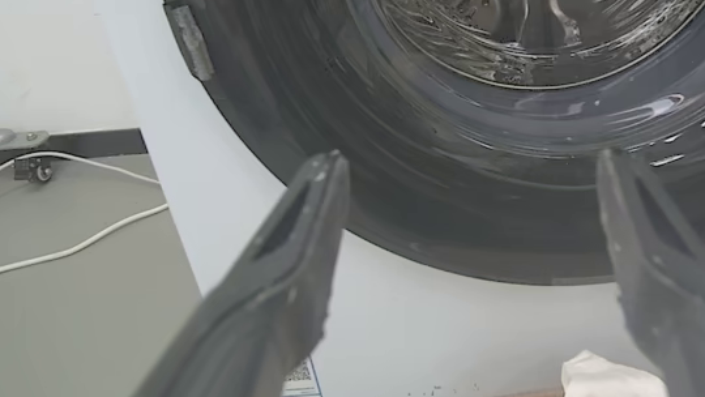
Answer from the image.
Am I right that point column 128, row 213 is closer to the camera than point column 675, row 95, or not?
no
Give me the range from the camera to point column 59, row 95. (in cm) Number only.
119.7
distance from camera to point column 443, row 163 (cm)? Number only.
44.5
